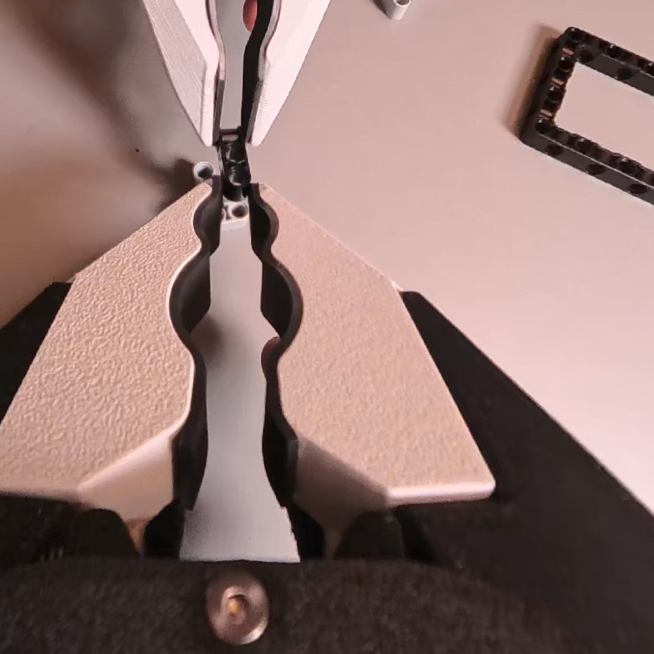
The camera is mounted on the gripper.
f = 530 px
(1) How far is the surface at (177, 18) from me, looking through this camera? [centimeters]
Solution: 11.6 centimetres
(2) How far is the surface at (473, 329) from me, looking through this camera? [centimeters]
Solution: 18.8 centimetres
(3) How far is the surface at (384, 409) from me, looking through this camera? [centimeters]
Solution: 7.8 centimetres
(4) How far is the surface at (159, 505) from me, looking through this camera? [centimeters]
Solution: 7.7 centimetres
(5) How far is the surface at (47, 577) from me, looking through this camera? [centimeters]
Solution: 5.3 centimetres
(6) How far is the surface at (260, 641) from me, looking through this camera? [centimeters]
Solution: 5.3 centimetres
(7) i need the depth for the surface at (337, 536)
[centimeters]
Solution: 8.3 centimetres
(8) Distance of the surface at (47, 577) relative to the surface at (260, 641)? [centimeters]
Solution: 2.1 centimetres
